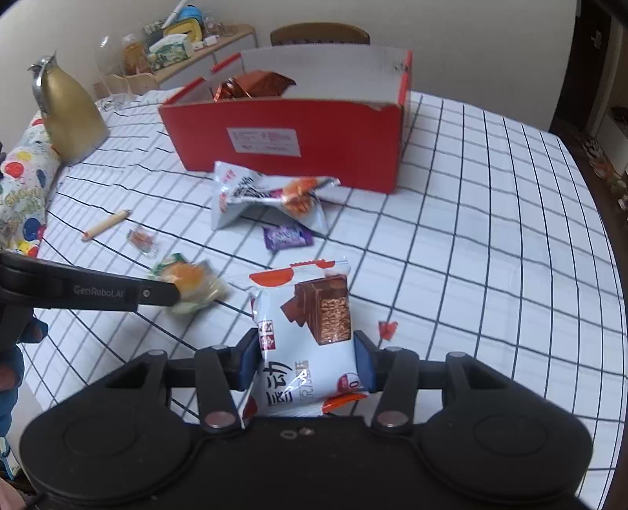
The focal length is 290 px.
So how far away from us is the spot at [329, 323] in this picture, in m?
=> 0.134 metres.
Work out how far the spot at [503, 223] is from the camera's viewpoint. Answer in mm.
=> 256 millimetres.
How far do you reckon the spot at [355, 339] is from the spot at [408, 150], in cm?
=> 29.7 centimetres.
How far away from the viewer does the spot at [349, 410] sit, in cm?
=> 16.9 centimetres.
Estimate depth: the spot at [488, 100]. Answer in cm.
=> 85.0 centimetres.
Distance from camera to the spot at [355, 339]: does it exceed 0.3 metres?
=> No.
